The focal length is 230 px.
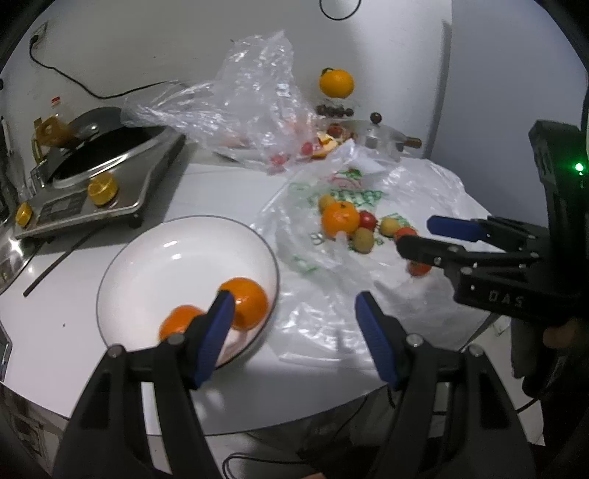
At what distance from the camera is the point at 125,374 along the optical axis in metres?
0.051

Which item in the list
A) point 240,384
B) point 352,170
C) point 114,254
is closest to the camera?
point 240,384

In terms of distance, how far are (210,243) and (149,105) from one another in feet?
1.141

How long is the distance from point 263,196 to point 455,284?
0.938 ft

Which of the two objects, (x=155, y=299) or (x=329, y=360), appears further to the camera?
(x=155, y=299)

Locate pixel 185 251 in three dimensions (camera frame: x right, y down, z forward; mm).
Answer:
(-118, 15, 228)

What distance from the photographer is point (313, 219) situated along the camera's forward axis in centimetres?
29.3

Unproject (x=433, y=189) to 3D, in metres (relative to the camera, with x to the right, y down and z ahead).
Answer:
(0.235, -0.080, 0.320)

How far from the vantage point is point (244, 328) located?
0.508 ft

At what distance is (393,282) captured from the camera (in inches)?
8.60

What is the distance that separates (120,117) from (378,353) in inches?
20.79

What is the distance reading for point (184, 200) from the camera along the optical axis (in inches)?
12.71

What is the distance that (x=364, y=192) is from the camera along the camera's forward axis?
1.147 ft

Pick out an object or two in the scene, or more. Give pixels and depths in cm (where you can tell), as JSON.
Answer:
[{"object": "chopstick", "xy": [45, 273]}, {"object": "crumpled clear bag", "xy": [254, 111]}, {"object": "wok", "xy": [92, 173]}, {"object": "white plate", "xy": [155, 258], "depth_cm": 21.2}, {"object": "flattened plastic bag", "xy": [423, 192], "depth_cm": 32.0}]

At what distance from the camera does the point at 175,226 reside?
229mm

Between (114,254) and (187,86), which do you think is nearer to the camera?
(114,254)

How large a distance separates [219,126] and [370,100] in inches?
22.59

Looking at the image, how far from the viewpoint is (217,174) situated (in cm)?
39.2
